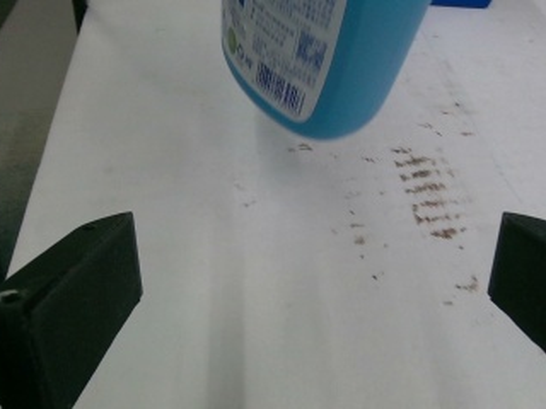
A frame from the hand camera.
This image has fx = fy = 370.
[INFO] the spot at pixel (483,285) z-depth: 8 in
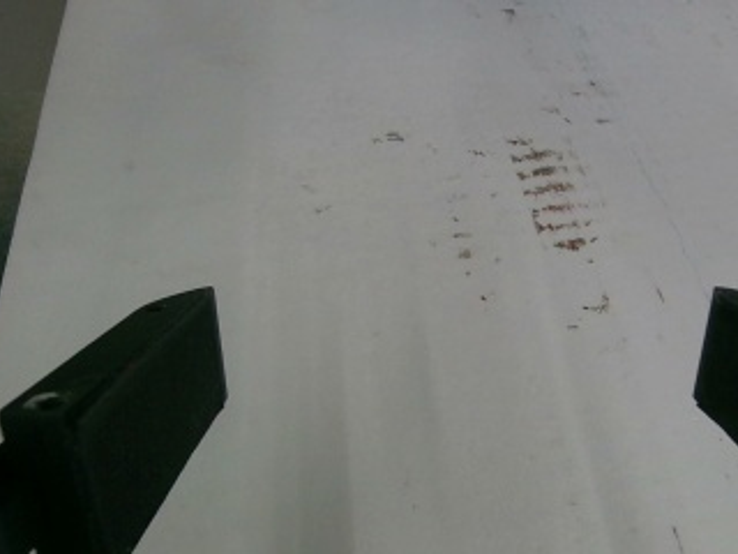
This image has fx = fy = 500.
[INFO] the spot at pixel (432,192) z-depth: 10 in
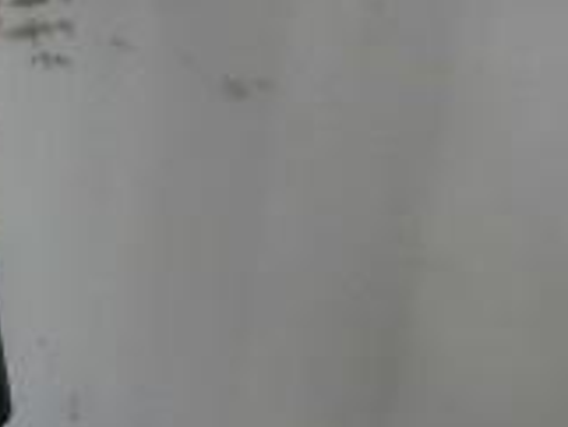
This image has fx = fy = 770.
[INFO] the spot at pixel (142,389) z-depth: 12 in
